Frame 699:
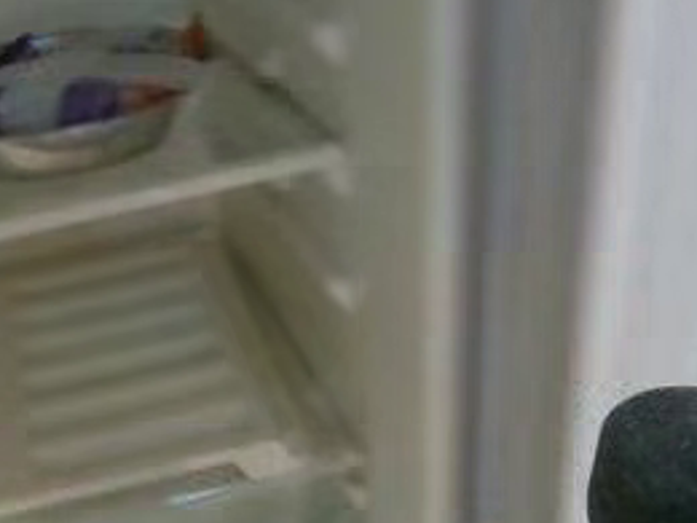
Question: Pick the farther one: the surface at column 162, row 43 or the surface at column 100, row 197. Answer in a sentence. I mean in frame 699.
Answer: Measured from the camera, the farther of the surface at column 162, row 43 and the surface at column 100, row 197 is the surface at column 162, row 43.

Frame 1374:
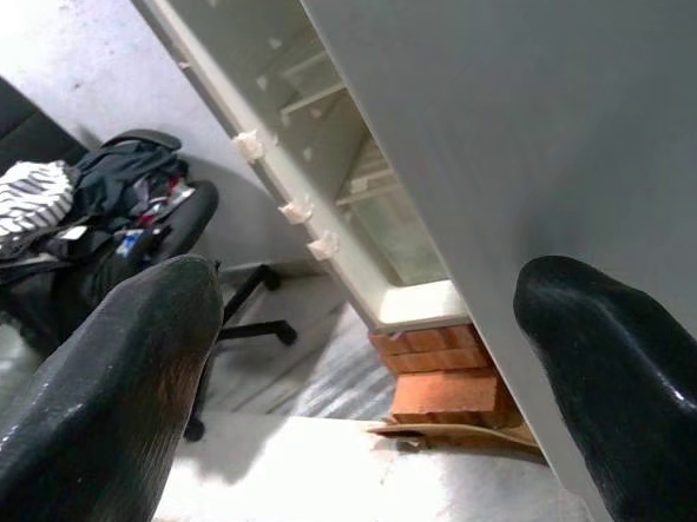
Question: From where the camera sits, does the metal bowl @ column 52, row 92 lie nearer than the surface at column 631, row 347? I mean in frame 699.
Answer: no

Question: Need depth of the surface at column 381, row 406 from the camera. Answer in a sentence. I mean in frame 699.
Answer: The camera sees the surface at column 381, row 406 at a depth of 56.9 centimetres.

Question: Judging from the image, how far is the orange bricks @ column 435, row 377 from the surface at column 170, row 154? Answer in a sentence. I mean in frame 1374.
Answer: The real-world distance between the orange bricks @ column 435, row 377 and the surface at column 170, row 154 is approximately 83.7 centimetres.

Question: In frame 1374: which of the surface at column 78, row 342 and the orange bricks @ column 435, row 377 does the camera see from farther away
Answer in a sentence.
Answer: Of the surface at column 78, row 342 and the orange bricks @ column 435, row 377, the one farther from the camera is the orange bricks @ column 435, row 377.

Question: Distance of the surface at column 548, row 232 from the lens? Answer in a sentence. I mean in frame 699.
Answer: The range from the camera to the surface at column 548, row 232 is 40.2 centimetres.

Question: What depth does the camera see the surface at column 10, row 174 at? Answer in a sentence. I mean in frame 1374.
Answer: Measured from the camera, the surface at column 10, row 174 is 107.6 centimetres away.

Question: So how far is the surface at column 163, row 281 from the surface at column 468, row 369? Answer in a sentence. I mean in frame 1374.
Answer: The actual distance between the surface at column 163, row 281 and the surface at column 468, row 369 is close to 93.4 centimetres.

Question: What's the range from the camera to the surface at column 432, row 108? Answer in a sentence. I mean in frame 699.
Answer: Along the camera's viewing axis, the surface at column 432, row 108 is 43.9 centimetres out.

